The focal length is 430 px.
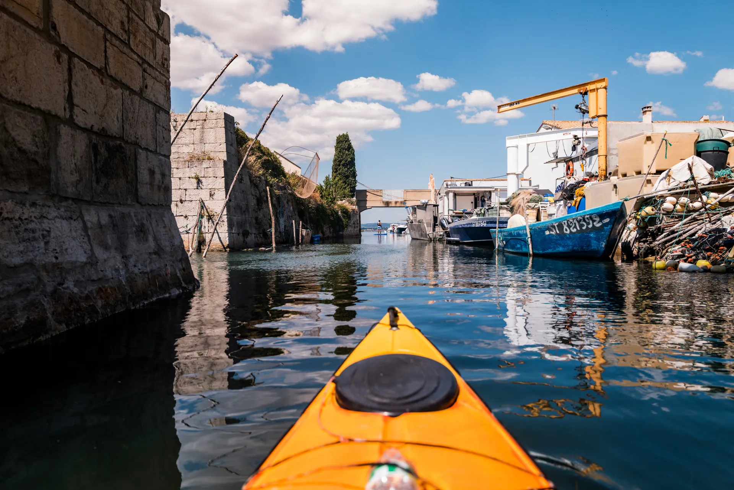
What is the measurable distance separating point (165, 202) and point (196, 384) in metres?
4.49

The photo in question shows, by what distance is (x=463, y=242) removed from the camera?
1025 inches

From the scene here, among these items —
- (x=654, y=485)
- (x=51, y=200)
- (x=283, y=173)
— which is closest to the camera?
(x=654, y=485)

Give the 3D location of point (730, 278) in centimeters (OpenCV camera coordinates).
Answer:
(652, 60, 769)

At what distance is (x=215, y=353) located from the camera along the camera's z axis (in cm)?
349

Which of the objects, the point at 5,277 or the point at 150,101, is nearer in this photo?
the point at 5,277

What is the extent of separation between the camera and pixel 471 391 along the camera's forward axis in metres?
1.72

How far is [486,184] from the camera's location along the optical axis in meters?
42.2

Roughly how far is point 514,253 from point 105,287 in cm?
1550

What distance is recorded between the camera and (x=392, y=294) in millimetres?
6848

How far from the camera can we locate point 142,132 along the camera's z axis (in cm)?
570

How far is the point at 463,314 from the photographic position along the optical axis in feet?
16.7

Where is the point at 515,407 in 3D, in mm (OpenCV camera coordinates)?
(810, 886, 2332)

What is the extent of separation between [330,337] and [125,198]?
328cm

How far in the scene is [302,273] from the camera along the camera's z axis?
33.0 ft

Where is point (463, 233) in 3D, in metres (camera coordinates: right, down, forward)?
(5.54, -0.68, 24.69)

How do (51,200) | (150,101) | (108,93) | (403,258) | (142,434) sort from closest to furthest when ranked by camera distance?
(142,434)
(51,200)
(108,93)
(150,101)
(403,258)

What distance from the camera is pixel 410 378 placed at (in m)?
1.61

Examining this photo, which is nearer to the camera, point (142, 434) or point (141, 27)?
point (142, 434)

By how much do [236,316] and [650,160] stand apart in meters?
14.0

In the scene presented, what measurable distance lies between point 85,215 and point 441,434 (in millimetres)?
4480

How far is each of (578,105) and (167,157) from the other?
20058 millimetres

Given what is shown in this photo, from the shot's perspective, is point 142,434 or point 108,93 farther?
point 108,93
